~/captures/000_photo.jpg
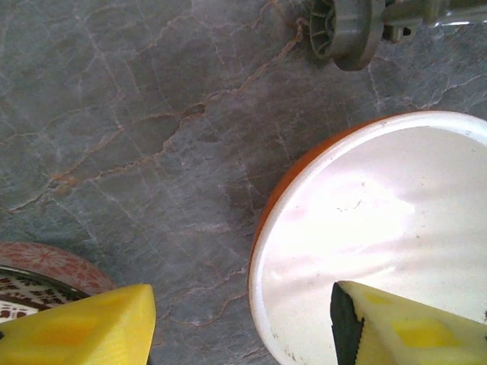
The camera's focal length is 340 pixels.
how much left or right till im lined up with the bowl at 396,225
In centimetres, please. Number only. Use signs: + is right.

+7.9

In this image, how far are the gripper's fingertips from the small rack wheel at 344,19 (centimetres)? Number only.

9.9

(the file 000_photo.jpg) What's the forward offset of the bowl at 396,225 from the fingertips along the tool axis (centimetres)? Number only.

7.5

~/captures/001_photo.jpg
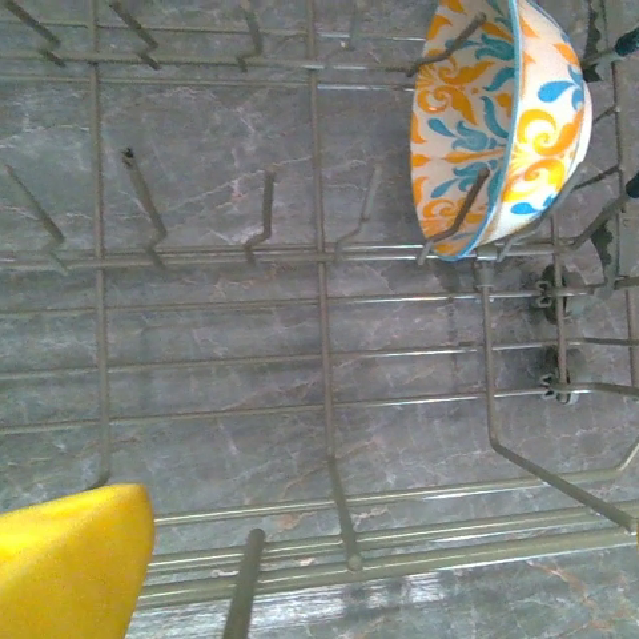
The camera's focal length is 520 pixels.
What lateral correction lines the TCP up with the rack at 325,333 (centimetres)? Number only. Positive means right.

-4.2

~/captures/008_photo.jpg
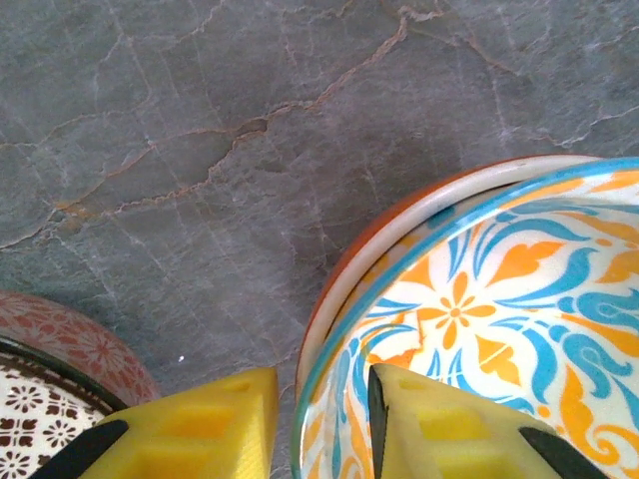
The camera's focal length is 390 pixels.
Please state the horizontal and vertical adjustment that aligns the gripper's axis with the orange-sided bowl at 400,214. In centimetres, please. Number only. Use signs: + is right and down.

[+1.6, -4.2]

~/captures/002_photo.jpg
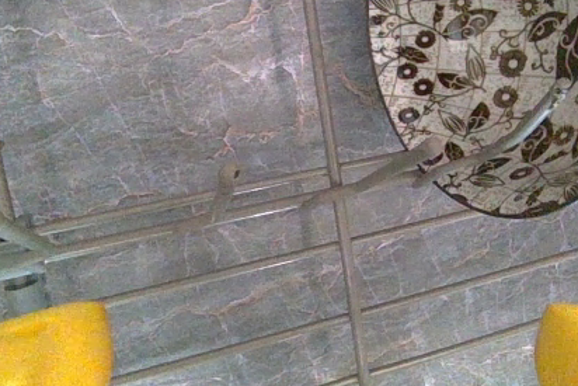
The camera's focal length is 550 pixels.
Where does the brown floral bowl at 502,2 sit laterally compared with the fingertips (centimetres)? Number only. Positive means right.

+6.8

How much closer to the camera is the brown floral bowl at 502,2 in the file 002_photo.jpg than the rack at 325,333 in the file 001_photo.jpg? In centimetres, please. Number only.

9.3

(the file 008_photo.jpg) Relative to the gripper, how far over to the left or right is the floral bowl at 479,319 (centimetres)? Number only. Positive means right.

+5.3

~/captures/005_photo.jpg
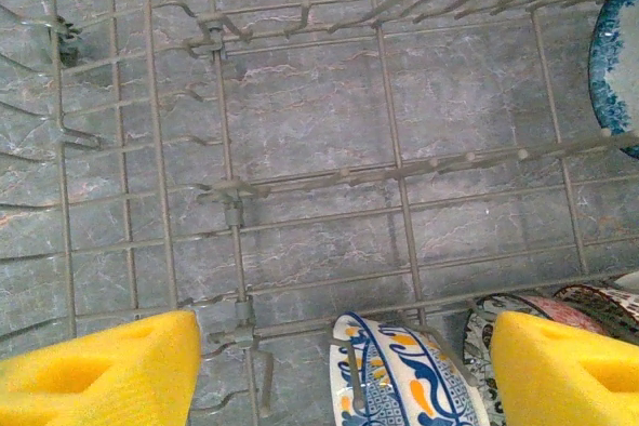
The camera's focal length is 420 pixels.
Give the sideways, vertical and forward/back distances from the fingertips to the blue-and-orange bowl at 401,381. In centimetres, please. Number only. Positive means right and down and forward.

[+2.3, +8.4, +5.2]

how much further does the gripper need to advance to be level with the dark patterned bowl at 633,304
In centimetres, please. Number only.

8.1

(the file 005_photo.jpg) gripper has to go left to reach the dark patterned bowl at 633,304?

no

